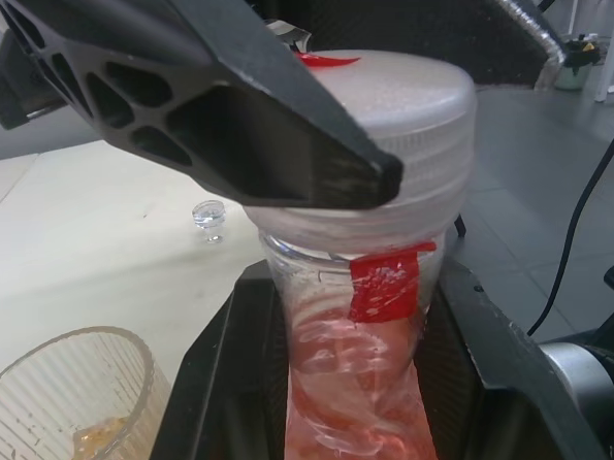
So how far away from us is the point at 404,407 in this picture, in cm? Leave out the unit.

7.7

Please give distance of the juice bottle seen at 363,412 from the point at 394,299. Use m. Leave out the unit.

0.027

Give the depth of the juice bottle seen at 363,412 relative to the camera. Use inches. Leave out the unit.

3.0

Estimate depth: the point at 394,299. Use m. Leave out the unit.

0.063

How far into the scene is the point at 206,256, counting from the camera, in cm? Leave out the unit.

34.9

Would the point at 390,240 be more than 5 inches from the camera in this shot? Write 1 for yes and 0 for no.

0

